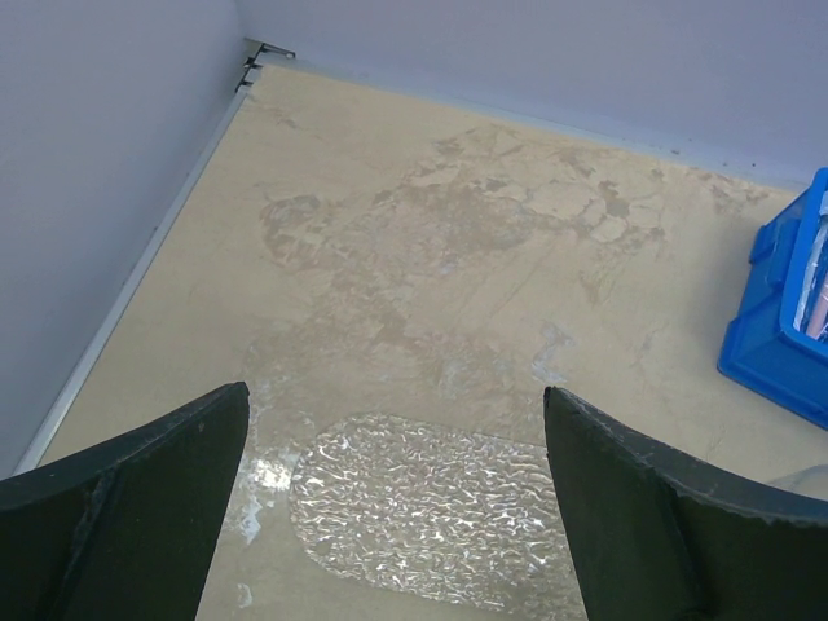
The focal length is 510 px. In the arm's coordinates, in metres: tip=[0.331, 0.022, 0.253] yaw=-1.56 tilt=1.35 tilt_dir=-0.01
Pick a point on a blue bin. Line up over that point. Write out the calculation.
Blue bin: pixel (769, 356)
Going straight down, the gripper lands at: (377, 511)
Offset right in the picture ~ 0.301 m
Offset up in the picture ~ 0.108 m
Picture right, in the arm's axes = (cos(yaw), sin(yaw)) = (cos(-1.56), sin(-1.56)) = (0.011, -1.000)
Picture up, in the arm's axes = (-sin(yaw), cos(yaw)) = (1.000, 0.011)
Move = offset right * picture right + offset up * picture up = 0.301 * (0.011, -1.000) + 0.108 * (1.000, 0.011) = (0.111, -0.300) m
Target = tip + move = (0.331, 0.022) + (0.111, -0.300) = (0.442, -0.278) m
Length of the move = sqrt(0.111**2 + (-0.300)**2) = 0.320 m
Lined up to begin with (within 0.02 m)? 0.320 >= 0.02, so no
